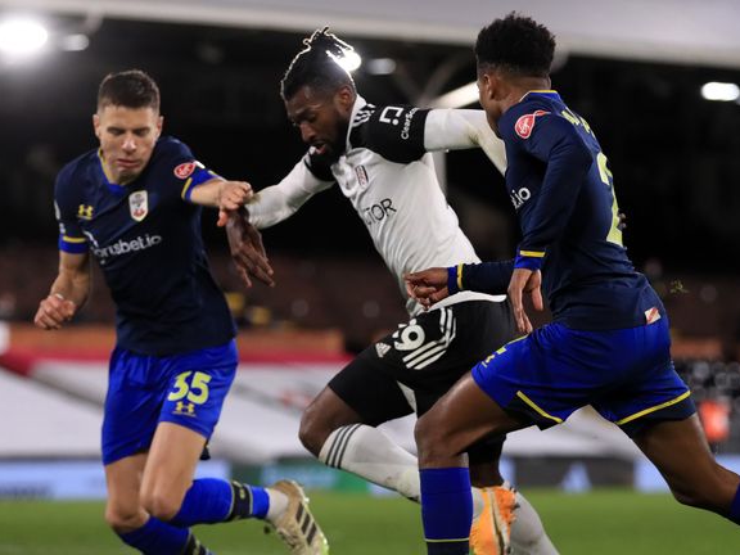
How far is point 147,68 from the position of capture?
52.1m

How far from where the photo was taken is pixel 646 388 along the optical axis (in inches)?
384

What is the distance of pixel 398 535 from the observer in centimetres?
2006

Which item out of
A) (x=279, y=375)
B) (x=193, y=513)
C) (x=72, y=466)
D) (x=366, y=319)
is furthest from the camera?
(x=366, y=319)

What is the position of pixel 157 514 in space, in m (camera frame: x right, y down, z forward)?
(-0.80, 0.89, 11.24)

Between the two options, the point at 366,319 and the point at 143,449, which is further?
the point at 366,319

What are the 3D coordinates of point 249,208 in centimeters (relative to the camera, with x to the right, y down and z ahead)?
(-47, -27, 1175)

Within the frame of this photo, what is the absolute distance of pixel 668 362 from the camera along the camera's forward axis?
9813mm

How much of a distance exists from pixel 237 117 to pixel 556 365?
167 feet

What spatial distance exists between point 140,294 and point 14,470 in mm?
19478

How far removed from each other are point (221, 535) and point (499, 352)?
36.6 feet

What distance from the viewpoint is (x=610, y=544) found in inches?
741

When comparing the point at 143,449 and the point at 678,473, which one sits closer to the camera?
the point at 678,473

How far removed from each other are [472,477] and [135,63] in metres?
41.2

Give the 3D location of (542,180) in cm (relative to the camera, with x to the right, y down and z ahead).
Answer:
(54, -31, 944)

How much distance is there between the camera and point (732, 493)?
32.3 ft

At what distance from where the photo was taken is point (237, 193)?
10.8 m

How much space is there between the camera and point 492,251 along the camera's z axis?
203ft

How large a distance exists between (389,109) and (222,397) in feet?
5.23

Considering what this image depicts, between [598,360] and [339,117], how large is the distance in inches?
81.9

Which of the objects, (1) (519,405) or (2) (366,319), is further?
(2) (366,319)

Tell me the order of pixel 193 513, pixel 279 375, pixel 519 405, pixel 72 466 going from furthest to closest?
pixel 279 375 → pixel 72 466 → pixel 193 513 → pixel 519 405

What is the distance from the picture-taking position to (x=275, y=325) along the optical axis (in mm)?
48552
